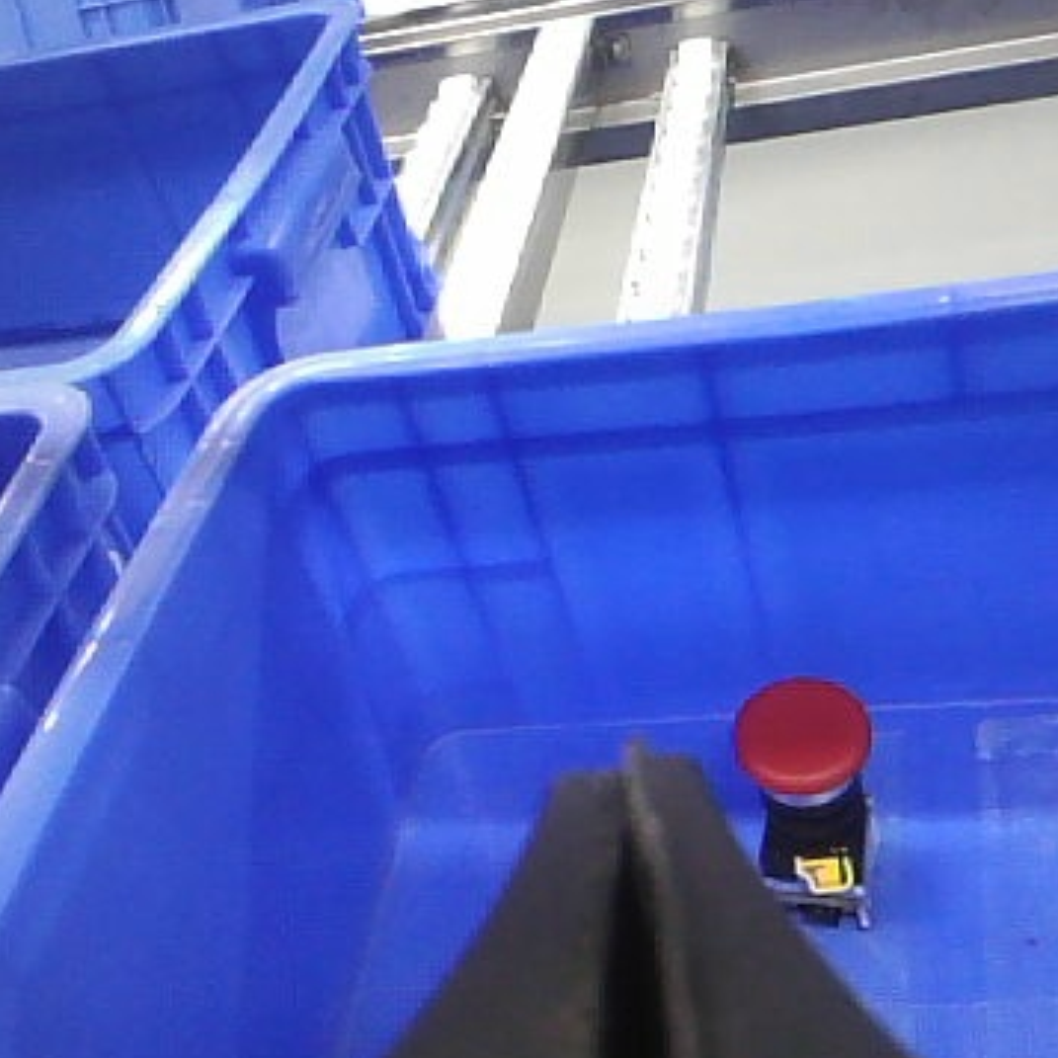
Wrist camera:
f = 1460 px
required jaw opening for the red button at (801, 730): 36 mm
